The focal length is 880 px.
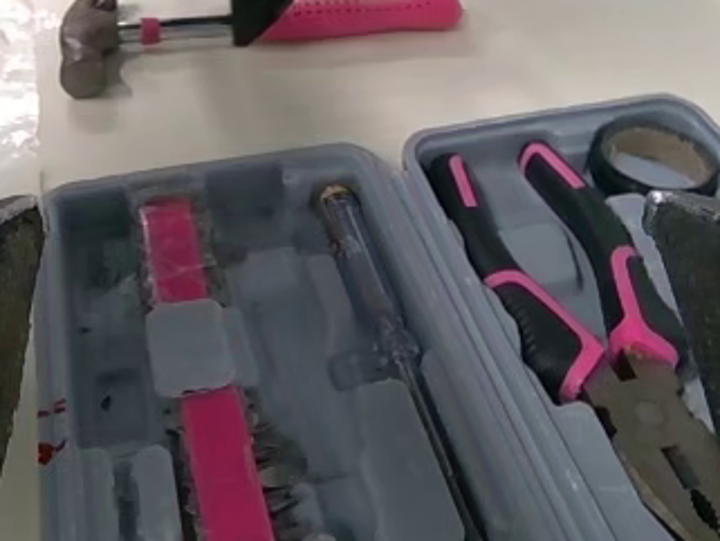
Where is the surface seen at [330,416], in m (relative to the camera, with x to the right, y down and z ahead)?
(-0.009, 0.039, 0.246)

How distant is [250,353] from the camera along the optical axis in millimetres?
253

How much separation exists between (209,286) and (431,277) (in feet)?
0.22

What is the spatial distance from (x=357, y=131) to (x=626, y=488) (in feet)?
0.54

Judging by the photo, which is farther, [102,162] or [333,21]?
[333,21]

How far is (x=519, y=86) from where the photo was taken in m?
0.36

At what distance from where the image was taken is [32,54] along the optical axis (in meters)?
0.37

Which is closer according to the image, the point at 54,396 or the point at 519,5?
the point at 54,396

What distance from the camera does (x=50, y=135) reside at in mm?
334

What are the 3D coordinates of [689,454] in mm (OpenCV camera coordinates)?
(83, 46, 238)

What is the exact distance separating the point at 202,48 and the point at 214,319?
0.17 m

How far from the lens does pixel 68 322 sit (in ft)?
0.85

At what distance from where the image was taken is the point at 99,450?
23.0cm

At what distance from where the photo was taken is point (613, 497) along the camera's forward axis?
231 mm

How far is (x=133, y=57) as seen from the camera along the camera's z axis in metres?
0.37

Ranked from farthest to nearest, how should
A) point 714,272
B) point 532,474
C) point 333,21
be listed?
point 333,21 > point 532,474 > point 714,272

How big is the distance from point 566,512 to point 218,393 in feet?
0.30

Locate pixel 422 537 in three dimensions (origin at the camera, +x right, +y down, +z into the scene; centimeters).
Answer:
(1.4, 6.4, 22.3)

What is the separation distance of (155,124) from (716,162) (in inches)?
8.17

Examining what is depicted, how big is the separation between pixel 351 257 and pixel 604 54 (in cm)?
17.1

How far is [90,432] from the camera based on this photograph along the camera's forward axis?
0.24 metres

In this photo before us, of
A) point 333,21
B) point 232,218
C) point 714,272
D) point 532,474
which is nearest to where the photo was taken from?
point 714,272

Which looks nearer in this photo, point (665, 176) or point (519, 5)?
point (665, 176)
